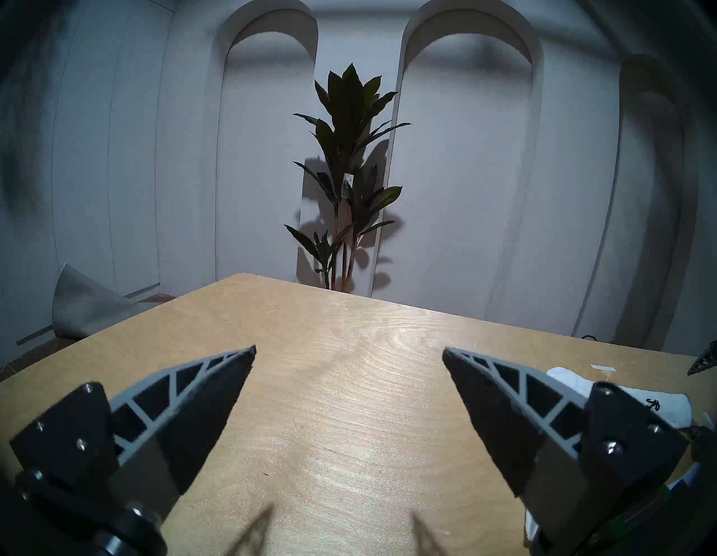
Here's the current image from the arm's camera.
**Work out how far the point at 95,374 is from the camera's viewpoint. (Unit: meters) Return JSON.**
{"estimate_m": 0.224}

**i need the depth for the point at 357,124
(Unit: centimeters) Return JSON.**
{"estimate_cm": 128.5}

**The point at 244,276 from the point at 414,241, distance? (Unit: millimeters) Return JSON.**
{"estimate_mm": 1395}

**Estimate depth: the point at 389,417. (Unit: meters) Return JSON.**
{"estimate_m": 0.241}

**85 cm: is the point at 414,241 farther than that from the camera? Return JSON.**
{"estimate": true}

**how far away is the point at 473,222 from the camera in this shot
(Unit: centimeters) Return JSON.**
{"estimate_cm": 165.4}

